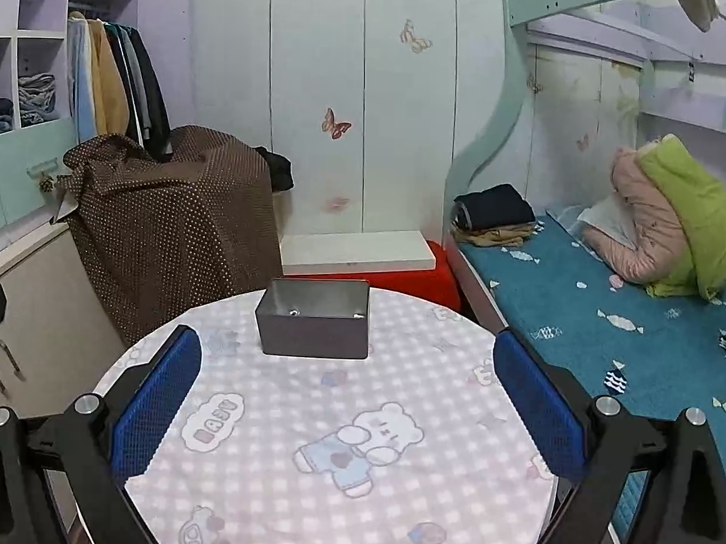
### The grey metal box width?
139 millimeters.

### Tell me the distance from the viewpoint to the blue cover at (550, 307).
961 millimeters.

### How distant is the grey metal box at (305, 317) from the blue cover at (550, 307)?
866 millimeters.

